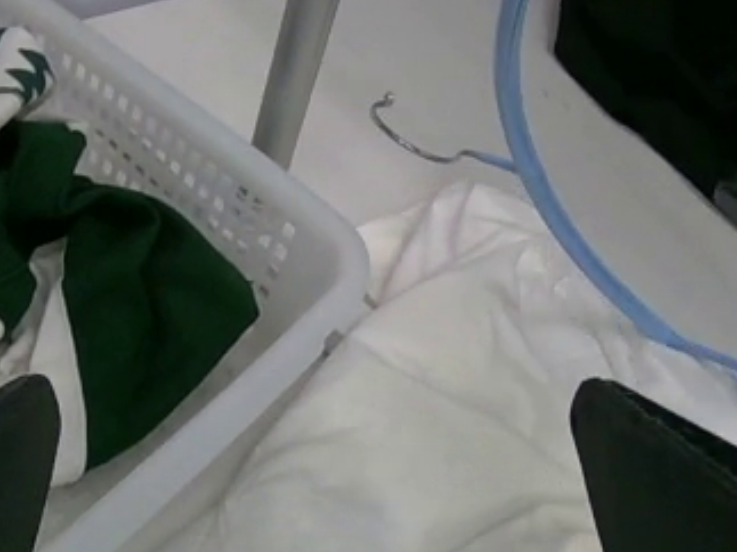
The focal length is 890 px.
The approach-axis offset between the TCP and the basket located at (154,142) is eleven inches.
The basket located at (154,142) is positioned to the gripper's left.
